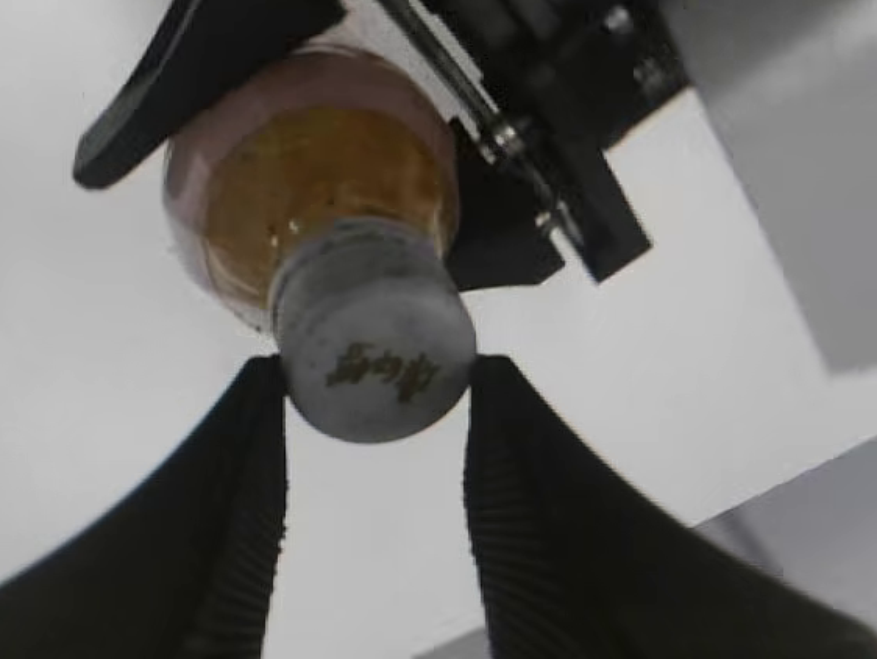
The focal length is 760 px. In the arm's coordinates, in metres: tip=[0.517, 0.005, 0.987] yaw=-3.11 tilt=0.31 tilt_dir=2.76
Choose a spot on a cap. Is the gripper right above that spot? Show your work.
Cap: at (376, 352)
Spot straight below the gripper: (380, 416)
Gap right in the picture ≈ -0.002 m
Gap up in the picture ≈ 0.018 m
Picture right, in the arm's axes = (cos(yaw), sin(yaw)) = (cos(-3.11), sin(-3.11)) = (-1.000, -0.032)
Picture up, in the arm's axes = (-sin(yaw), cos(yaw)) = (0.032, -1.000)
Move = gap right * picture right + gap up * picture up = -0.002 * (-1.000, -0.032) + 0.018 * (0.032, -1.000) = (0.003, -0.018) m
Goal = tip + move = (0.517, 0.005) + (0.003, -0.018) = (0.520, -0.013) m
Distance to move = sqrt(0.003^2 + (-0.018)^2) = 0.018 m
Lined up (within 0.02 m)? 0.018 < 0.02, so yes
